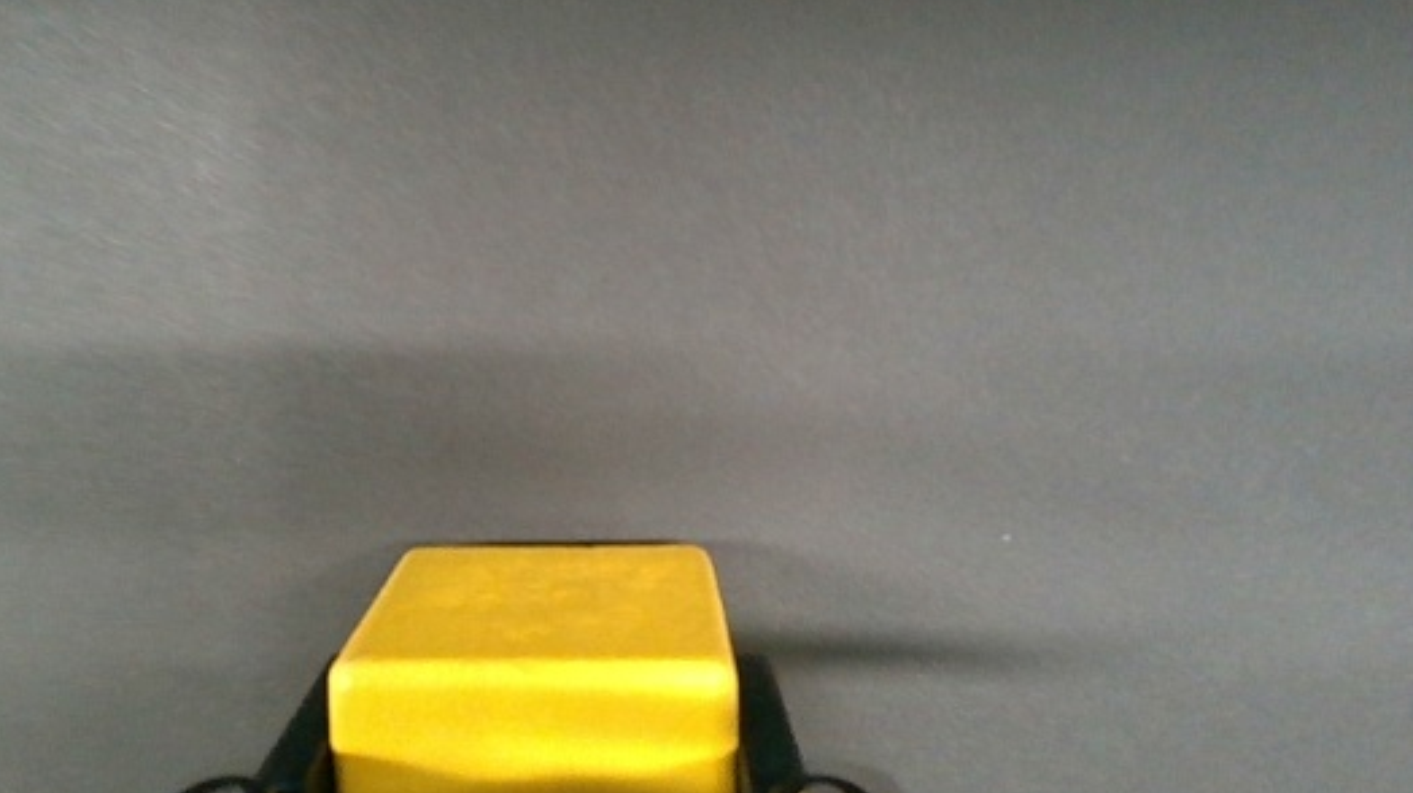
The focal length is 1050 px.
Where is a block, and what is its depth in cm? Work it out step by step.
Pixel: (529, 743)
Endpoints: (335, 771), (740, 771)
Span in pixels = 740 - 335 = 405 px
Real span ≈ 5.0 cm
Distance = focal length · real span / span in pixels = 1050 · 5.0 / 405 = 13.0 cm
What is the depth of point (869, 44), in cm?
16.9
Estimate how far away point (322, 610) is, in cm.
18.1
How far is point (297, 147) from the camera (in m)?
0.173
